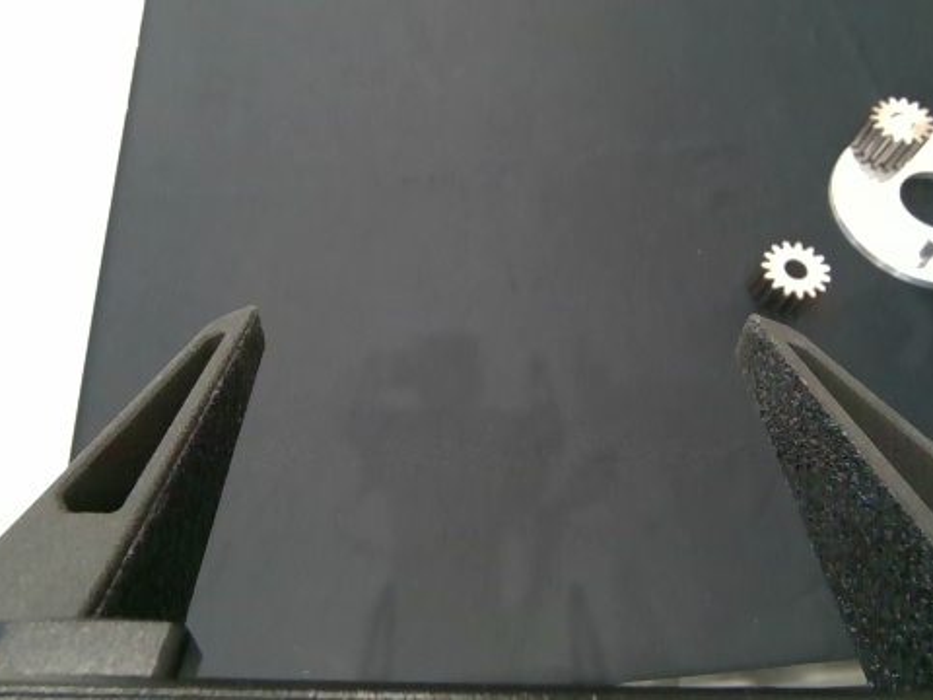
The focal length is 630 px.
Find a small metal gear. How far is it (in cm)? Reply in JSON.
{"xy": [792, 275], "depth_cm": 41.3}
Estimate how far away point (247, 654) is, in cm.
34.8
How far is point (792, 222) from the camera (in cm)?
44.9
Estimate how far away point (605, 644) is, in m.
0.342
